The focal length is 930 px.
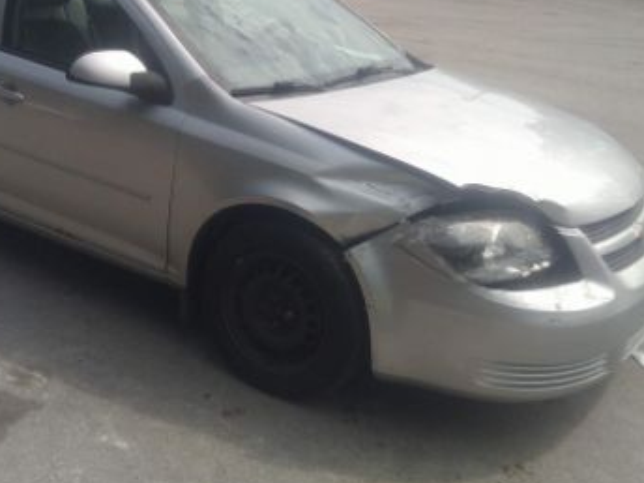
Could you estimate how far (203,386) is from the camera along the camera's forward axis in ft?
12.0

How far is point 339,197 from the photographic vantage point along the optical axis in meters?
3.27

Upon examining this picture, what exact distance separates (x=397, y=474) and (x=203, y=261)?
1108mm

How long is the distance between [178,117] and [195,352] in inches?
39.6

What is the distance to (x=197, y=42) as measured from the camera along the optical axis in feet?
12.4

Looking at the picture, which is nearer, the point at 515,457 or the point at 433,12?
the point at 515,457

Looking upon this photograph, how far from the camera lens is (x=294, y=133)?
3415mm

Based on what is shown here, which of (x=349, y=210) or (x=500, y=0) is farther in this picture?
(x=500, y=0)

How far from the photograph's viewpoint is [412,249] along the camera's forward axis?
317 centimetres

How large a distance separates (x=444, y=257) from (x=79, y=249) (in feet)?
5.76

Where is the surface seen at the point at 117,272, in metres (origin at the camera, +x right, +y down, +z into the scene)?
(-1.04, 0.16, 4.67)

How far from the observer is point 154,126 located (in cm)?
364

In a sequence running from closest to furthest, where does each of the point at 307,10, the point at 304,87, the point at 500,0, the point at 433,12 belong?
the point at 304,87 < the point at 307,10 < the point at 433,12 < the point at 500,0

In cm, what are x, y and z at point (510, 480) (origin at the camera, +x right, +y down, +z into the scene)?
(63, 80, 330)

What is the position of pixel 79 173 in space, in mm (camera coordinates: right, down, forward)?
(-1038, -291, 3903)

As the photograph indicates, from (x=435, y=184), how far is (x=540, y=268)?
0.45 meters

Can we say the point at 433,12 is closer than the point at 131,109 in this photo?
No

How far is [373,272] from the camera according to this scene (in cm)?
323

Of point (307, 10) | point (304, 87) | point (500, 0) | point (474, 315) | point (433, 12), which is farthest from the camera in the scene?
point (500, 0)

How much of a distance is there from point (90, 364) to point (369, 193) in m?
1.37

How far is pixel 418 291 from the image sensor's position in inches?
125

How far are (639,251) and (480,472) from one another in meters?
1.04

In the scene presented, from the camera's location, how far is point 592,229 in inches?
134
